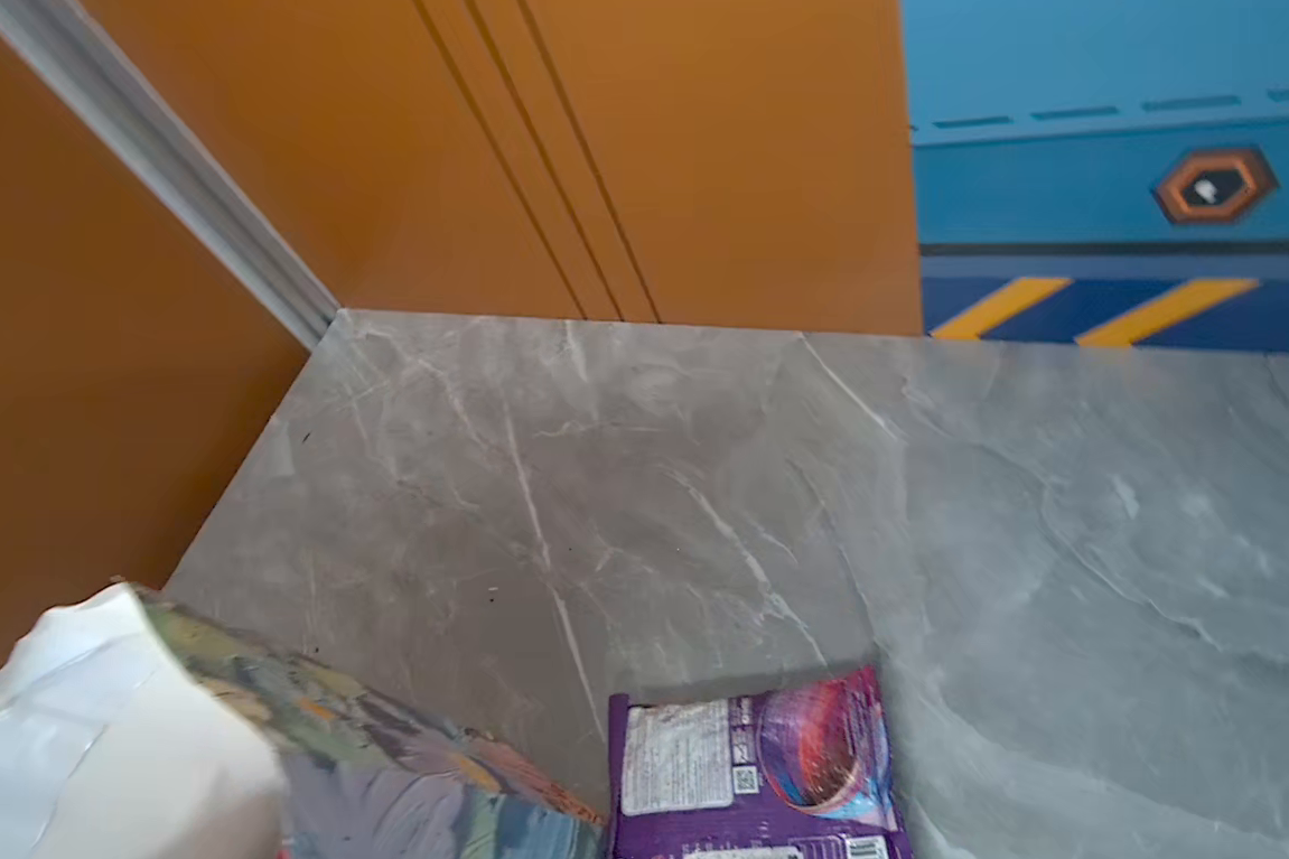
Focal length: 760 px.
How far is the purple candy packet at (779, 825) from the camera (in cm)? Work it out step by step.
True size ≈ 14.6 cm
Opposite edges: (611, 844), (898, 812)
Apparent size = √((898 - 611)² + (844 - 812)²) = 289 px
Distance from the camera = focal length × true size / apparent size = 760 × 14.6 / 289 = 38.4 cm
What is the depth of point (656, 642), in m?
0.48
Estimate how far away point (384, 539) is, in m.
0.62
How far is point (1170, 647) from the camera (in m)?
0.37
